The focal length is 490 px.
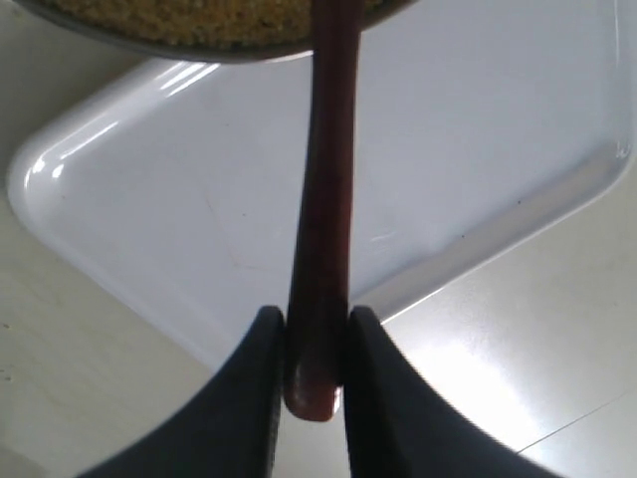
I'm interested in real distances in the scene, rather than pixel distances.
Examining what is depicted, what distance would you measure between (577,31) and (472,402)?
302mm

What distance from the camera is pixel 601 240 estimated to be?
0.329 m

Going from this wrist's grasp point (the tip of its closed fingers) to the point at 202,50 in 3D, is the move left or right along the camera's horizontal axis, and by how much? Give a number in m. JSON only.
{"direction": "left", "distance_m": 0.025}

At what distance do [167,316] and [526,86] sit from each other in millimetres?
204

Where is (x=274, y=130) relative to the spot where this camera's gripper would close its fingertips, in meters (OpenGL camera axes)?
(-0.017, 0.067, -0.083)

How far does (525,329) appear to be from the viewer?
0.366 metres

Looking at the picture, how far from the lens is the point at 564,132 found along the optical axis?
0.844ft

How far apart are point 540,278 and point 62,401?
0.297 metres

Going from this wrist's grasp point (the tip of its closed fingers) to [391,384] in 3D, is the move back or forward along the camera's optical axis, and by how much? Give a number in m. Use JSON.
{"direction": "back", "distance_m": 0.037}

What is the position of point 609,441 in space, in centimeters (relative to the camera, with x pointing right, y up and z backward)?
(34.5, -26.6, -58.3)

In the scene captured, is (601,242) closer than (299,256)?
No

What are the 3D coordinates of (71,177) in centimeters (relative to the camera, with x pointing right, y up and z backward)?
(-9.3, 1.4, -18.7)

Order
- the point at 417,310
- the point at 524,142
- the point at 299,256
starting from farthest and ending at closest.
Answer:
1. the point at 417,310
2. the point at 524,142
3. the point at 299,256

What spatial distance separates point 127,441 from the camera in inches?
11.51

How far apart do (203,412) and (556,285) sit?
326 mm

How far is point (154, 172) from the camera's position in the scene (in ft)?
0.645

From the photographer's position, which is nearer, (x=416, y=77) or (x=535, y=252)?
(x=416, y=77)

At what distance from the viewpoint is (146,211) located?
0.676 ft

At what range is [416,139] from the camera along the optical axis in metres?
0.230

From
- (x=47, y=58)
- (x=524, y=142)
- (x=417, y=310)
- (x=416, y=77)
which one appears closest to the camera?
(x=47, y=58)

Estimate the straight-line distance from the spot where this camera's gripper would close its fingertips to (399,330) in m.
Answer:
0.207

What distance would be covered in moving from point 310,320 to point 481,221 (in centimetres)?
19.7

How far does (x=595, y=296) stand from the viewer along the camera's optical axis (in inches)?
14.57

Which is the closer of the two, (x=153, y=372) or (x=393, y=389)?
(x=393, y=389)

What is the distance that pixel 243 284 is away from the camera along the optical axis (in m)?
0.248

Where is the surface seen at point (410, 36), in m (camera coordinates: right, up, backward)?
(0.038, 0.072, -0.198)

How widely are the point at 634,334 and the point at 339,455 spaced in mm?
275
